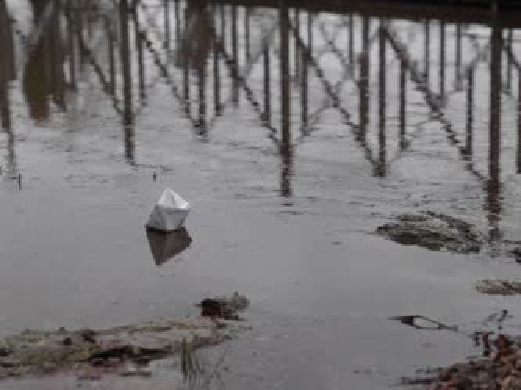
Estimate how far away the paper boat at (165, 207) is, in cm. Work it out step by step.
Edge pixels: (173, 190), (154, 229)
Physical size ≈ 17.3 cm
Size in the image = √((173 - 154)² + (229 - 190)²) = 43 px
Focal length ≈ 1140 px
Depth = focal length · physical size / size in the image = 1140 · 17.3 / 43 = 458.7 cm
